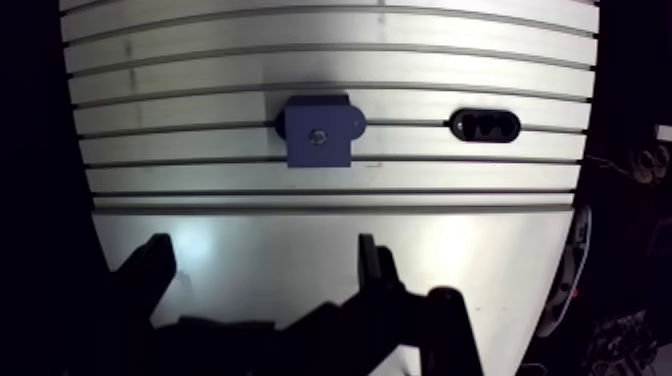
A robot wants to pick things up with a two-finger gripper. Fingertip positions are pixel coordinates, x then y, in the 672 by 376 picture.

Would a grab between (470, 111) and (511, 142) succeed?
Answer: No

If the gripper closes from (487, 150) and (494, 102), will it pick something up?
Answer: Yes

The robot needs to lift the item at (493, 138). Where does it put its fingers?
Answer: [[484, 154], [491, 98]]

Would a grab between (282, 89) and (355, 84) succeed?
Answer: No

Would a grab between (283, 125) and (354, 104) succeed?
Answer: Yes

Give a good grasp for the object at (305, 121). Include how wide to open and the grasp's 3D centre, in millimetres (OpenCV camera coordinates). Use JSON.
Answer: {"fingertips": [[282, 130], [357, 129]], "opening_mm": 90, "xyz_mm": [-15, -83, 460]}

